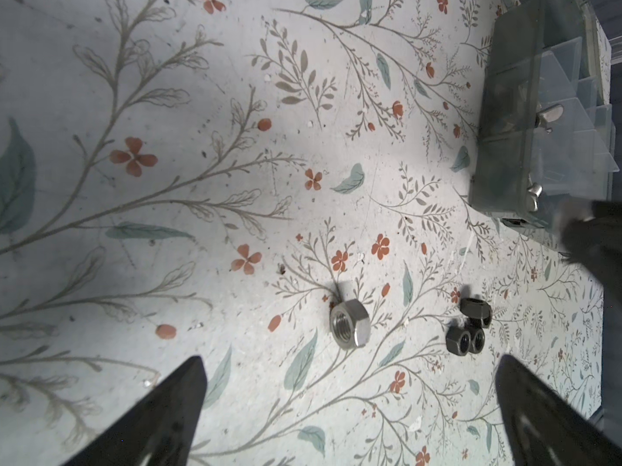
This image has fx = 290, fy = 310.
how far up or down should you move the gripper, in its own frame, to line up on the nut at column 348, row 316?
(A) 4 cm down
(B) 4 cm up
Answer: A
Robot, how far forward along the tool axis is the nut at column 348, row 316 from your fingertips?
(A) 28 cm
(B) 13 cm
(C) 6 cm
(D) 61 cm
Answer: C
